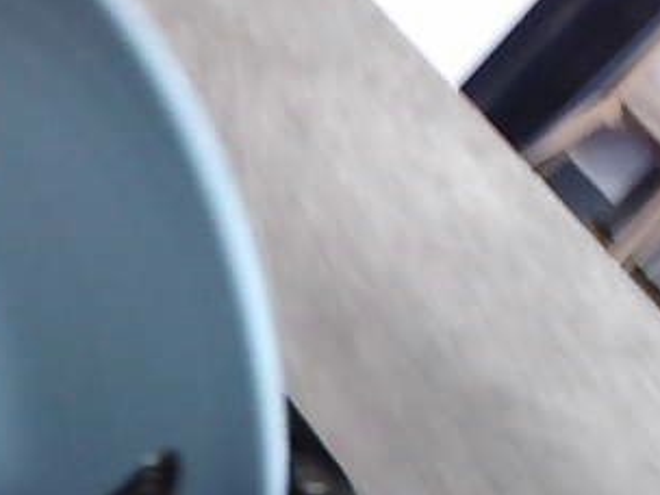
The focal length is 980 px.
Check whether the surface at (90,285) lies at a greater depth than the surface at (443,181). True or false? False
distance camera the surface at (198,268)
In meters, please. ~0.153m
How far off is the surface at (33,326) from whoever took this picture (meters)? ~0.166m
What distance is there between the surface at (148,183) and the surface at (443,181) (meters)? ~0.619m
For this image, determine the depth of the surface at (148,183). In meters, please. ~0.157m
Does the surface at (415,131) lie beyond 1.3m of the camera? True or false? False
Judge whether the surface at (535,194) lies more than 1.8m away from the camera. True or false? False
